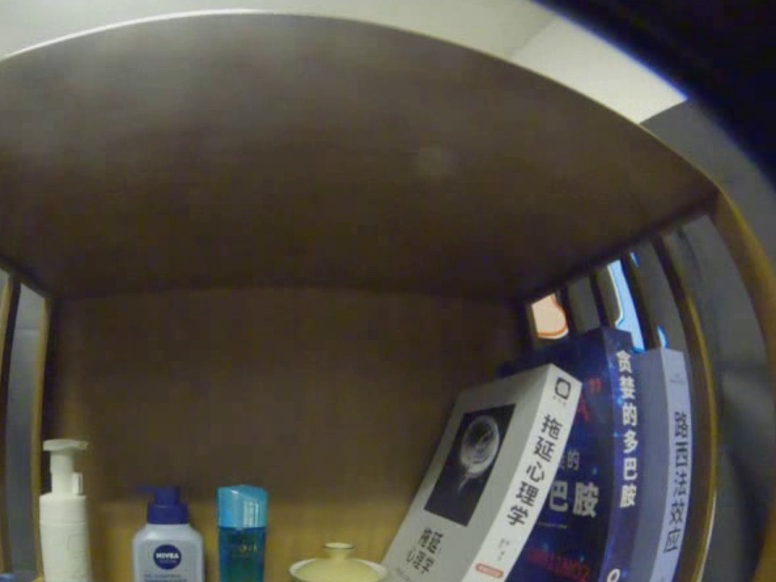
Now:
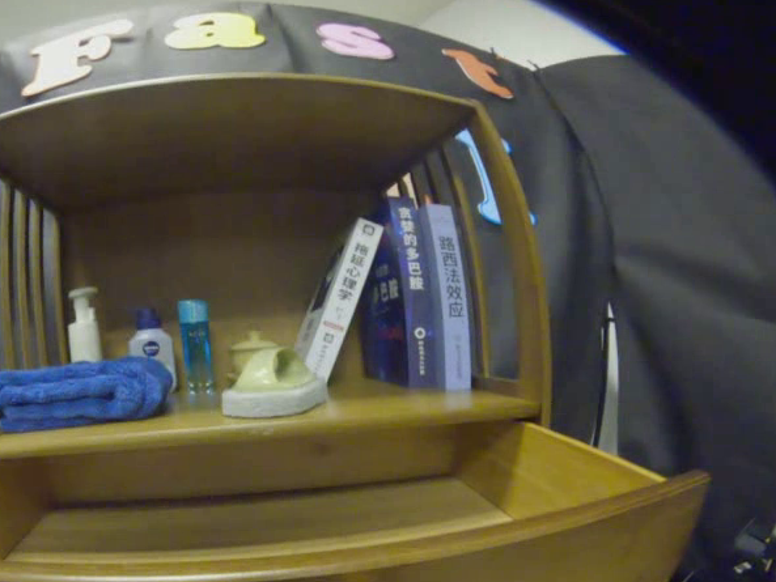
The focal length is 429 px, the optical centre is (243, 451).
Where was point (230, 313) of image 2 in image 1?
[299, 494]
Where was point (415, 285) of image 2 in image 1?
[626, 500]
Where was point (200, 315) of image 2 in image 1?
[253, 517]
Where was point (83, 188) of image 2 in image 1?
[83, 261]
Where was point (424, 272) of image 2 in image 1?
[640, 476]
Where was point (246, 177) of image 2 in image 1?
[346, 265]
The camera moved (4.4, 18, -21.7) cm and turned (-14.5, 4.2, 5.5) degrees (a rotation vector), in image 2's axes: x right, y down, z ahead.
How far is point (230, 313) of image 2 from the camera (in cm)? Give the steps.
Match in image 1: (299, 494)
Lens distortion: too large to triangulate
Depth ≈ 63.9 cm
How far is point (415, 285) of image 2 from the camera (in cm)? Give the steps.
Match in image 1: (626, 500)
Lens distortion: too large to triangulate
Depth ≈ 43.5 cm
